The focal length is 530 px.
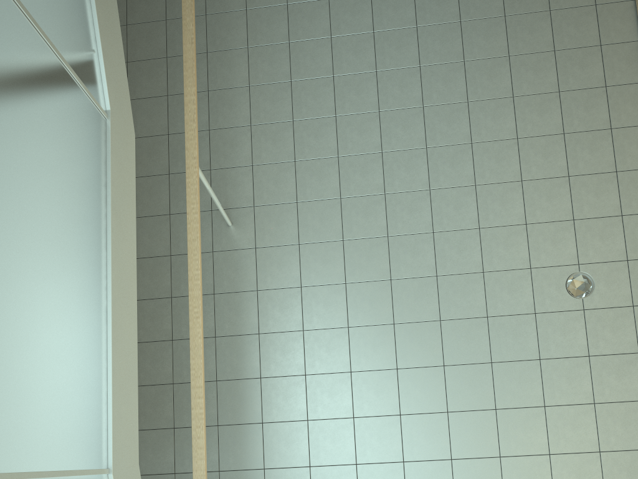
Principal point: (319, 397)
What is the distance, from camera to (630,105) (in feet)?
12.3

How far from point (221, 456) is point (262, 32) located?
3.27 metres

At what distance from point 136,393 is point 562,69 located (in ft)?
12.4

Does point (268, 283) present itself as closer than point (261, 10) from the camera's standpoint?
Yes

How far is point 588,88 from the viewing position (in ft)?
12.5

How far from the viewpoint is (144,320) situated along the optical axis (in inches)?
154

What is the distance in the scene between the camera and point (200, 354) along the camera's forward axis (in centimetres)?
295

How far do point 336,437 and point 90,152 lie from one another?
2.26m

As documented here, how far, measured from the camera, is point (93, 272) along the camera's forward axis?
2.09 meters

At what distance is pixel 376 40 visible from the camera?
3993mm

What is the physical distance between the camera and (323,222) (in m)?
3.87

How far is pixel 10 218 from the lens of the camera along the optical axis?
63.5 inches

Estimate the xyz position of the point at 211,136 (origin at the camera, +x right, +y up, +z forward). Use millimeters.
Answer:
(-819, 1988, 4033)

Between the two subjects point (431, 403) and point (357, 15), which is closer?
point (431, 403)

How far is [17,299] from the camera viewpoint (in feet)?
5.31

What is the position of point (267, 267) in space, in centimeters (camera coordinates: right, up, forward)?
(-38, 96, 387)

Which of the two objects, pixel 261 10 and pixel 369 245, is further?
pixel 261 10

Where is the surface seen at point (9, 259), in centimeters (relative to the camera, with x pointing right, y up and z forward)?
(-93, 42, 160)

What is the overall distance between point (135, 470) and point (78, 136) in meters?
1.36

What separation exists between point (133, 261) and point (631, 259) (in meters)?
3.25

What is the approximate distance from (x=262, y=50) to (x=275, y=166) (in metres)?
0.96
